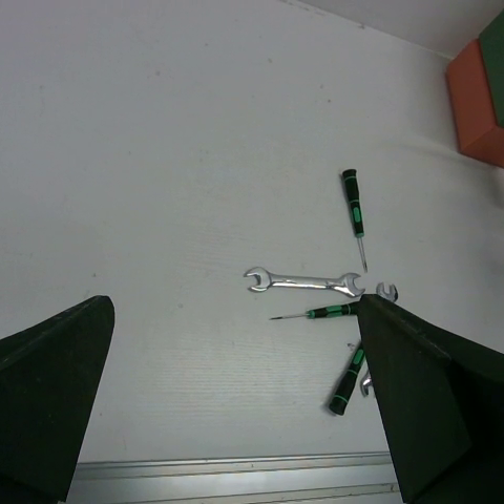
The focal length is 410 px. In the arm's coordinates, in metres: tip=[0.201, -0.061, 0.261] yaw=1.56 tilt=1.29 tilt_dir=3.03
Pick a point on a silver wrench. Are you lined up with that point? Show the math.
Silver wrench: at (344, 284)
Where the gripper would land if lowered straight down: (150, 376)
Offset right in the picture ≈ 0.224 m
Offset up in the picture ≈ 0.117 m
Picture right, in the arm's axes = (cos(yaw), sin(yaw)) = (cos(1.56), sin(1.56)) = (0.011, 1.000)
Picture up, in the arm's axes = (-sin(yaw), cos(yaw)) = (-1.000, 0.011)
Move = offset right × picture right + offset up × picture up = 0.224 × (0.011, 1.000) + 0.117 × (-1.000, 0.011) = (-0.115, 0.225) m
Goal = tip + move = (0.201, -0.061) + (-0.115, 0.225) = (0.086, 0.164) m
Distance to move = √((-0.115)² + 0.225²) = 0.253 m
Lined up (within 0.02 m)? 0.253 ≥ 0.02, so no
